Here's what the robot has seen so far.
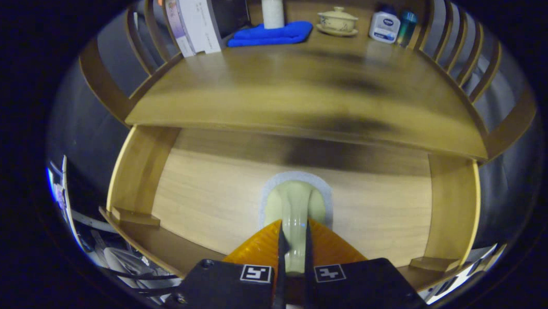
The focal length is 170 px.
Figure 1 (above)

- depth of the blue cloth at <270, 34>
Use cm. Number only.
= 21.3
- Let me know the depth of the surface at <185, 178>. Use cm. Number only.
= 23.3
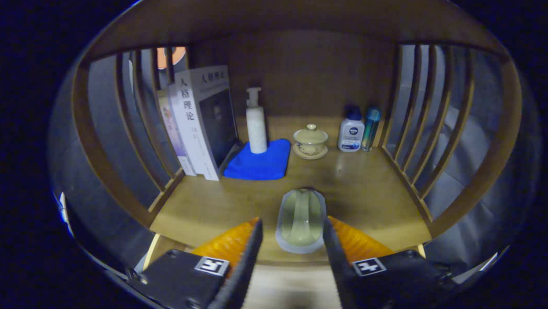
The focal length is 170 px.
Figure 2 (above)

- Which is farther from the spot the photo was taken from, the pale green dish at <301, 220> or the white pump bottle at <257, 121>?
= white pump bottle
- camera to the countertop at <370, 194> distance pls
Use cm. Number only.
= 28.0
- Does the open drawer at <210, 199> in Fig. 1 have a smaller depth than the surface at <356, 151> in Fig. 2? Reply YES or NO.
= YES
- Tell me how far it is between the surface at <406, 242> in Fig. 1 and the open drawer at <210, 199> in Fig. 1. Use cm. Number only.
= 27.2
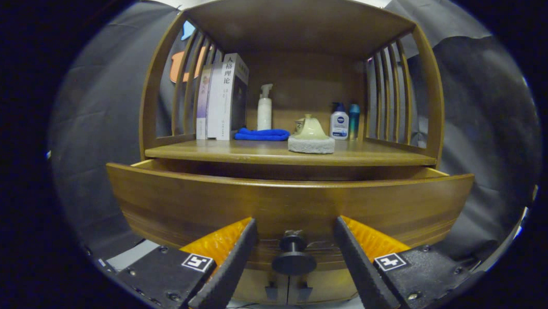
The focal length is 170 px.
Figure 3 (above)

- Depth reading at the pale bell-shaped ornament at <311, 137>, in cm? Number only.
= 23.2
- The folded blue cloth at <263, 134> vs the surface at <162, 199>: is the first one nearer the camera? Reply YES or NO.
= NO
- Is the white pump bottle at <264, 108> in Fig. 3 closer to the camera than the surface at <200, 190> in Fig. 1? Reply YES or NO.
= NO
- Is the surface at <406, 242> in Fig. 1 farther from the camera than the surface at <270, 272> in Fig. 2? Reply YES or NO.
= NO
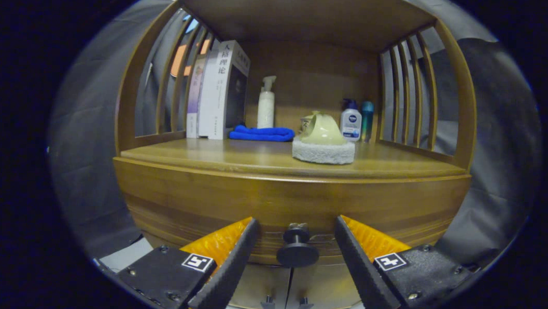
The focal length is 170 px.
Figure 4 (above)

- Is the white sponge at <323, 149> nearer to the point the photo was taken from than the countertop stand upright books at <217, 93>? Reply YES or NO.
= YES
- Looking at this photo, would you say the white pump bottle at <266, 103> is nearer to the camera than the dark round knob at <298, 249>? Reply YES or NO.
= NO
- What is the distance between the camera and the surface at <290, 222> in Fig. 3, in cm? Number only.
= 14.1
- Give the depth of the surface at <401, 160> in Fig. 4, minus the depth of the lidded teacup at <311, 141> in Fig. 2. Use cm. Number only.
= -17.8
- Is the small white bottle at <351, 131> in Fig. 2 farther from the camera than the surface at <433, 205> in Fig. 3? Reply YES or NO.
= YES
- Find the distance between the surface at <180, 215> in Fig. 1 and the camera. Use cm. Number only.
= 20.3
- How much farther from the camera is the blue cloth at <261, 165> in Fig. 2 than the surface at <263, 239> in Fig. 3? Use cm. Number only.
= 22.7
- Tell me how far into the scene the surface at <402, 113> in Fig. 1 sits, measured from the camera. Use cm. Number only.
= 12.3
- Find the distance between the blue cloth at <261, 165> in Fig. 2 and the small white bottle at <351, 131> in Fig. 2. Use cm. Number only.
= 23.9
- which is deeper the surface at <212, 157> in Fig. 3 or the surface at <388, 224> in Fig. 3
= surface at <212, 157> in Fig. 3
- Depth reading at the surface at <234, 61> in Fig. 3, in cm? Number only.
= 36.2
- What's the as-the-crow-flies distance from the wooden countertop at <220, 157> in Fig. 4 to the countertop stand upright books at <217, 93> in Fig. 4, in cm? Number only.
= 22.3
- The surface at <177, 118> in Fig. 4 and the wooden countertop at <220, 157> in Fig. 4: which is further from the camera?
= surface at <177, 118> in Fig. 4
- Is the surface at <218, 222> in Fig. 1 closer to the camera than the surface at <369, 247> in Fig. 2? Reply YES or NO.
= NO
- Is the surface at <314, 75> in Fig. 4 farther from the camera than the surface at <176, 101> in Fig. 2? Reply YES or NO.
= YES
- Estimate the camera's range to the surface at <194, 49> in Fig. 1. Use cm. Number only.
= 23.4
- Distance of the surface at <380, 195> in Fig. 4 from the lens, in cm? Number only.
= 13.2
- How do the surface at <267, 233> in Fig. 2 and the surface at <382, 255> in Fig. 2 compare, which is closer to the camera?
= surface at <382, 255> in Fig. 2
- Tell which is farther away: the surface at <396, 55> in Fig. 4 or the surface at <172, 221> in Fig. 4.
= surface at <396, 55> in Fig. 4
